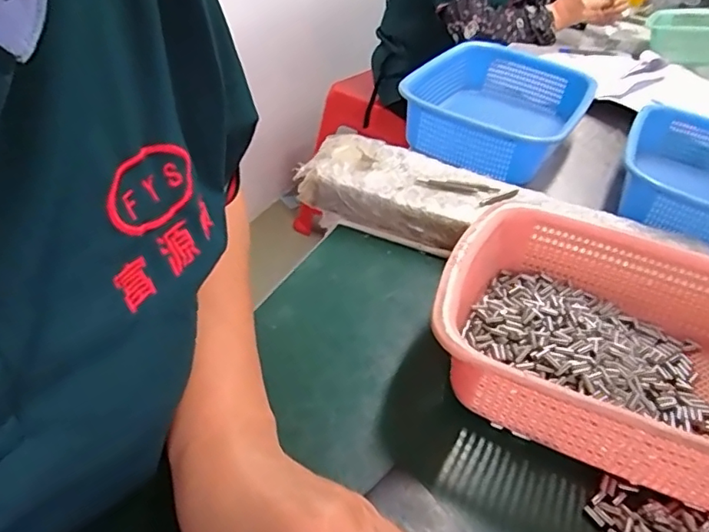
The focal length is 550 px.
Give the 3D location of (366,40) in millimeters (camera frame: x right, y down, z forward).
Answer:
(34, -605, 1476)

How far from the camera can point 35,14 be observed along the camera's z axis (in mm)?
143

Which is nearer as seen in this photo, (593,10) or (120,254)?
(120,254)

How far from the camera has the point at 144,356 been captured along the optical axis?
231 mm

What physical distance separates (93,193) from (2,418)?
0.258ft

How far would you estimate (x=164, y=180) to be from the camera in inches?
9.04

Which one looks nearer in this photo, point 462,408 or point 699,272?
point 462,408

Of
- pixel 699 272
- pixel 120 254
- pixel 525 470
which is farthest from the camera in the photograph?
pixel 699 272

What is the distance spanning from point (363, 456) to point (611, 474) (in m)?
0.16

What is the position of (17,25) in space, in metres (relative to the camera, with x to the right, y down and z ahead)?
(-0.084, -0.060, 0.141)

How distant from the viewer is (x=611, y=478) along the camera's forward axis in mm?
344

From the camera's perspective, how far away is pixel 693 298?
17.75 inches

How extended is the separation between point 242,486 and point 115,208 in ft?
0.45

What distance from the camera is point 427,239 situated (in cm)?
52.9

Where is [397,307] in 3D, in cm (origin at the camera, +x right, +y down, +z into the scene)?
(3.6, 3.4, 45.6)

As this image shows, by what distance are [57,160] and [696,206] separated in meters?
0.56

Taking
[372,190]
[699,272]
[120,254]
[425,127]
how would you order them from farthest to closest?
[425,127], [372,190], [699,272], [120,254]

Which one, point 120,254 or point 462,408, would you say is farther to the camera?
point 462,408

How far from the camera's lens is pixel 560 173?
0.68 m

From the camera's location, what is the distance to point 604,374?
38.1 centimetres

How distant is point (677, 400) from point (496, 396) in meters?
0.16

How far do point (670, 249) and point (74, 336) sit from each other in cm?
44.1

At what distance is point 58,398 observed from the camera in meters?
0.20
